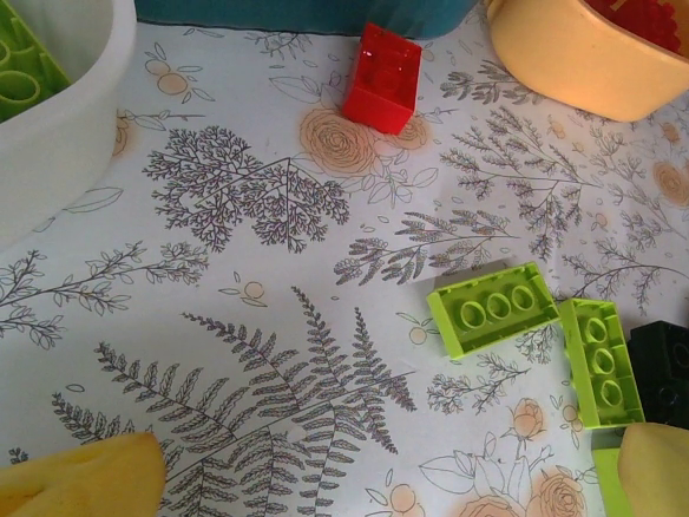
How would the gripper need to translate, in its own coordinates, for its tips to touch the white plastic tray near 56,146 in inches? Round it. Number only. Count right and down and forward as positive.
-3, -2, +2
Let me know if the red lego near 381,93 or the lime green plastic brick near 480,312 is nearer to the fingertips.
lime green plastic brick
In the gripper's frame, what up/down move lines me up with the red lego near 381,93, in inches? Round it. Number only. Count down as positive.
-2
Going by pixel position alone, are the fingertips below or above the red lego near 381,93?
below
